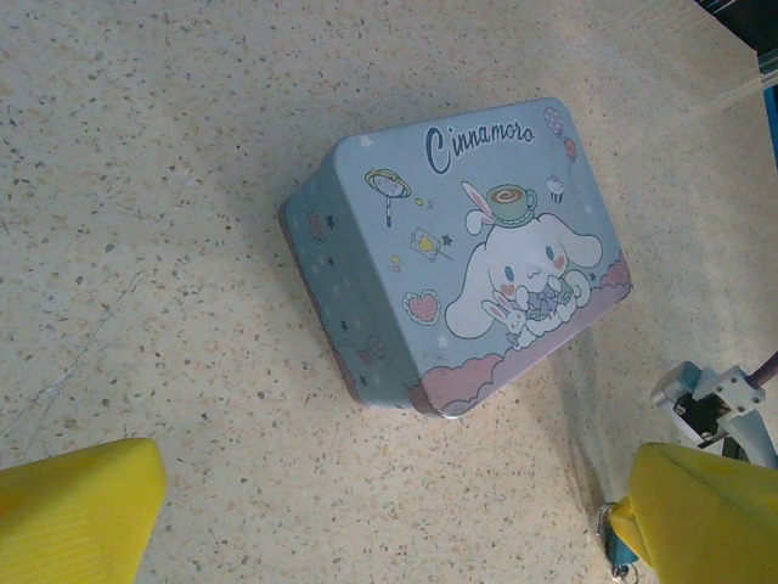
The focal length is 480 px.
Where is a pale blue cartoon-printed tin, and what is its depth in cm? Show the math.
Pixel: (455, 243)
Edge pixels: (408, 125), (509, 379)
Apparent size = √((509 - 408)² + (379 - 125)²) = 273 px
Real size ≈ 12.6 cm
Depth = focal length × real size / apparent size = 480 × 12.6 / 273 = 22.2 cm
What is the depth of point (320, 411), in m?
0.249
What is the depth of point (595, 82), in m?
0.452
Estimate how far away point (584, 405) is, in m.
0.360
